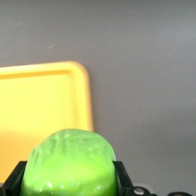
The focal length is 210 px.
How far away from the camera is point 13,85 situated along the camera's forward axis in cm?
43.4

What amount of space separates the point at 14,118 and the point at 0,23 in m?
0.201

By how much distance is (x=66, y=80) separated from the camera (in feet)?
1.445

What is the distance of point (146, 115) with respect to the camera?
1.522ft

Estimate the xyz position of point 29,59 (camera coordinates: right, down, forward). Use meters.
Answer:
(-0.143, -0.081, 0.430)

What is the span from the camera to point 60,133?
162mm

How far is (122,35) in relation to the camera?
43.9 cm

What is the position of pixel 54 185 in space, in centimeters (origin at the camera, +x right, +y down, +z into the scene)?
(-2.5, 5.1, 11.9)

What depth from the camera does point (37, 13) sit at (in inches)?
16.56

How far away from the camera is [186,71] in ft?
1.502

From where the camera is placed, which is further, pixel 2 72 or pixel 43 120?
pixel 43 120

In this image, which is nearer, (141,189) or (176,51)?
(141,189)

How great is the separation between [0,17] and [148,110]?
1.200 ft

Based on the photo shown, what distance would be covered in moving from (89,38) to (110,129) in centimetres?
19.9

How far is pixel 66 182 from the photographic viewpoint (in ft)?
0.393

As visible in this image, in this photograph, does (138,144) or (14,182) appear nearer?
(14,182)

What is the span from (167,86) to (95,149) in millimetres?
351

